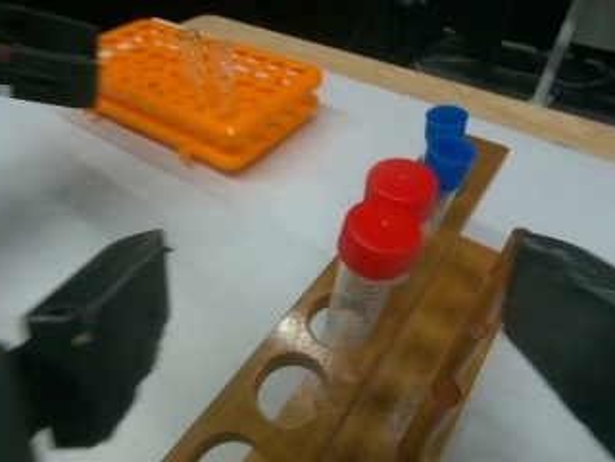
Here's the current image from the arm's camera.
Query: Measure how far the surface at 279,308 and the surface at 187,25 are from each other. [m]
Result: 0.532 m.
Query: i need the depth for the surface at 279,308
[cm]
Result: 24.8 cm.
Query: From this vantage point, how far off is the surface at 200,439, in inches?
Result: 4.6 in.
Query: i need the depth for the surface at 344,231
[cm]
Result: 11.1 cm.
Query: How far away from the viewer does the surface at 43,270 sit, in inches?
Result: 10.6 in.
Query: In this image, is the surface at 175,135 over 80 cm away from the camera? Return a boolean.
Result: False
